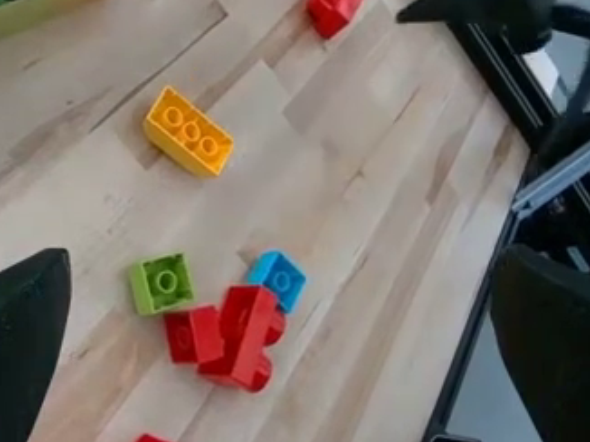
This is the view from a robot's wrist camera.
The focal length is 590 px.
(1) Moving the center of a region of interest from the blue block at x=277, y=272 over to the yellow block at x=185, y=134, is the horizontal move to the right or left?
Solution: left
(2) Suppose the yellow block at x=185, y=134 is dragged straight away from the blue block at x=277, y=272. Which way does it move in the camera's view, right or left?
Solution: left
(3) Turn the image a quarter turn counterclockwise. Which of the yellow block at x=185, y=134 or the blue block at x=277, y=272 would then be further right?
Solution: the blue block
